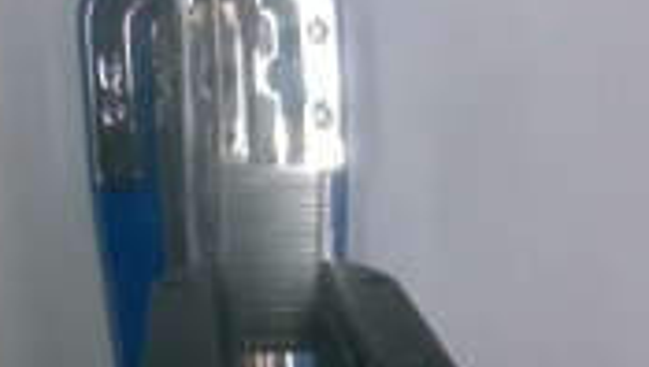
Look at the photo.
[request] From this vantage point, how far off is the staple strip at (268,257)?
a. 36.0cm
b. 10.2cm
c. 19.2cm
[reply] b
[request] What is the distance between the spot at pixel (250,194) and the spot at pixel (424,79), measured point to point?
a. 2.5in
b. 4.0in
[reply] b
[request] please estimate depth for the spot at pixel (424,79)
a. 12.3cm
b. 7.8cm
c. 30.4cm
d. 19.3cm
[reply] d
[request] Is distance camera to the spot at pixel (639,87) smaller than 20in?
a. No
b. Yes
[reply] b
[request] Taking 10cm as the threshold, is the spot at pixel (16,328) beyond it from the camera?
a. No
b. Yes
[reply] b
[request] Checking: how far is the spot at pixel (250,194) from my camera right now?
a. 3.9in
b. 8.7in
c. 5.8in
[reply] a
